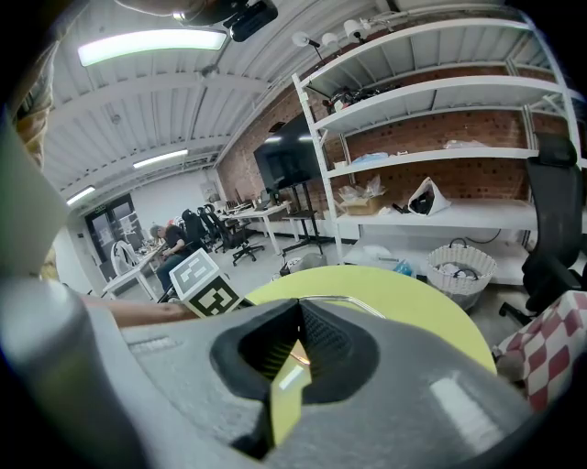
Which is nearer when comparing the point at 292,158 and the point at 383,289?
the point at 383,289

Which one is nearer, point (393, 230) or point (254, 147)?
point (393, 230)

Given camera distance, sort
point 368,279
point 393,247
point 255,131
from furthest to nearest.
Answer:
point 255,131 → point 393,247 → point 368,279

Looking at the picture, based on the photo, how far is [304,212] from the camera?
1877 millimetres

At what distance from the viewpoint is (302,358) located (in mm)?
193

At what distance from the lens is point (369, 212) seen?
3.520 ft

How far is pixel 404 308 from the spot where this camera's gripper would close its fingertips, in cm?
27.3

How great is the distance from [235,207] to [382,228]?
10.625 feet

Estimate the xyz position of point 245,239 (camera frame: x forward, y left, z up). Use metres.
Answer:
(2.252, 0.861, -0.163)

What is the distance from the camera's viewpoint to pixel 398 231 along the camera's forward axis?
1.431m

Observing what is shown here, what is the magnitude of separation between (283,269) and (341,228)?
102.1 cm

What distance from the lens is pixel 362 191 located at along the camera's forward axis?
1.121 metres

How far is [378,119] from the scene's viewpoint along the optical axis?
1024mm

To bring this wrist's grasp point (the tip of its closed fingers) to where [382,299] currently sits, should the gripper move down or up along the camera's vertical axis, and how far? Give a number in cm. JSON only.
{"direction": "down", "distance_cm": 10.2}

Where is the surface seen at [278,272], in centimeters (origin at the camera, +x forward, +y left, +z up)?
(182.4, 24.4, -58.1)

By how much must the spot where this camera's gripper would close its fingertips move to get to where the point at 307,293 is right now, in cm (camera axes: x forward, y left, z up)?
(24.9, -3.8, -12.1)

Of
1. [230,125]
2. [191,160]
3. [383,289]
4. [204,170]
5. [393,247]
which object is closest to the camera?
[383,289]

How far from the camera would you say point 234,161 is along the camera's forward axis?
3.316 m

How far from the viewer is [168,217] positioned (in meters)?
3.383

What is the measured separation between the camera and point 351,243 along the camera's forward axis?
1960 millimetres

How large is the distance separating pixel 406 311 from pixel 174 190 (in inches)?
212.56

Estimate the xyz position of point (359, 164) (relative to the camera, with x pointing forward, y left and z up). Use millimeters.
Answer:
(921, -473, 488)

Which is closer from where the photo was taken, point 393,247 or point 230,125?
point 393,247

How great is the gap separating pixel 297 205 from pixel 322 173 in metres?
0.917

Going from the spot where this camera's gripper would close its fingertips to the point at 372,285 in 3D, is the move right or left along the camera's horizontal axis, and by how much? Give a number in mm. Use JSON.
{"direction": "right", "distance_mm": 198}

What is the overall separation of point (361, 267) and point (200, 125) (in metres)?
3.748

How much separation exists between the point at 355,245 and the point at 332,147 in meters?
1.286
